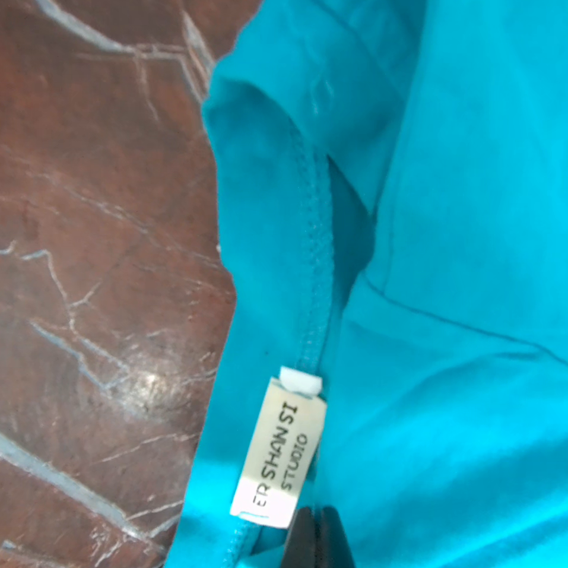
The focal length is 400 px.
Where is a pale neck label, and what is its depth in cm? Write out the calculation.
Pixel: (289, 425)
Edge pixels: (249, 445), (309, 464)
Apparent size = sqrt((309 - 249)^2 + (464 - 445)^2) = 63 px
Actual size ≈ 1.6 cm
Distance = focal length * actual size / apparent size = 400 * 1.6 / 63 = 10.2 cm
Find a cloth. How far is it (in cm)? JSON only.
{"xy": [566, 264], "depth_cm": 8.8}
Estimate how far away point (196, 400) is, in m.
0.101
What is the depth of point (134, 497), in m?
0.109
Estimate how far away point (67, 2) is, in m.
0.077
